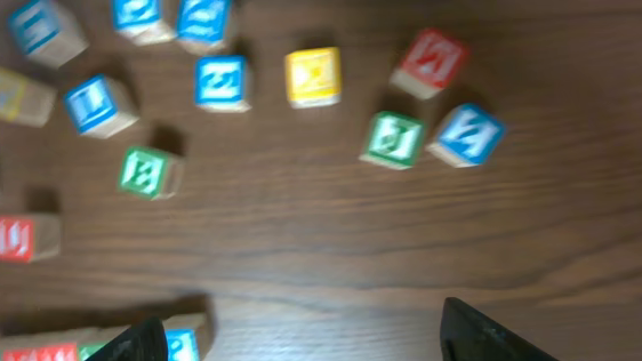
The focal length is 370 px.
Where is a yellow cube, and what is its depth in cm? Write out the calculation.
Location: (312, 64)
Edge pixels: (311, 49), (315, 105)
Size in pixels = √((315 - 311)² + (105 - 49)²) = 56 px
Actual size ≈ 3.5 cm
Distance from the camera = focal length × actual size / size in pixels = 370 × 3.5 / 56 = 23.1 cm
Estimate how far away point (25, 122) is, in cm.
29.5
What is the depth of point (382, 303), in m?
0.274
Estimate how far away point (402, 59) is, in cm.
24.2
